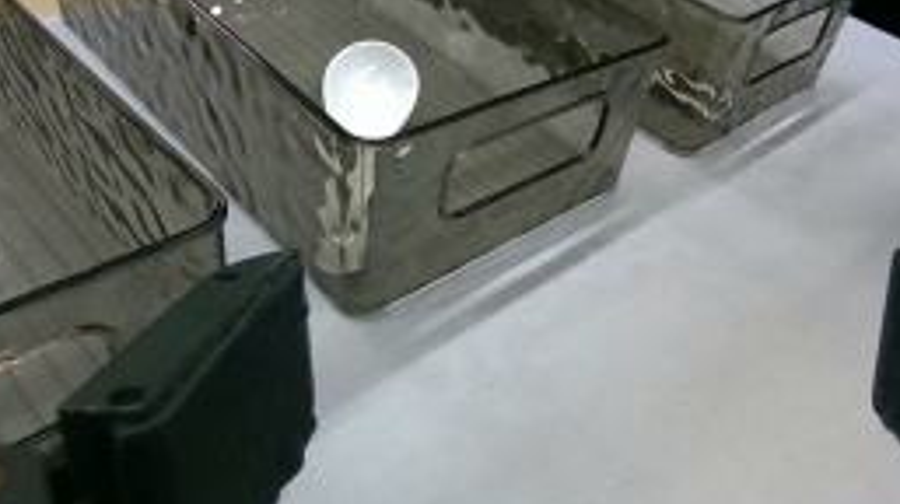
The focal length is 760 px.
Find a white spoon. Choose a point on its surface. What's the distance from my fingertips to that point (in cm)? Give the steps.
Where the fingertips would meet: pixel (600, 288), depth ≈ 11.4 cm
White spoon: pixel (369, 89), depth ≈ 34.4 cm
Ahead = object depth − fingertip depth = 34.4 − 11.4 = 23.0 cm
Right of the fingertips ≈ -8.5 cm
Down from the fingertips ≈ -7.5 cm
Distance = √(ahead² + right² + down²) = √(23.0² + (-8.5)² + (-7.5)²) = 25.6 cm
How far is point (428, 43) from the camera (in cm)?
41.9
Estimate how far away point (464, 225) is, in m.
0.278
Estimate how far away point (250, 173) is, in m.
0.279
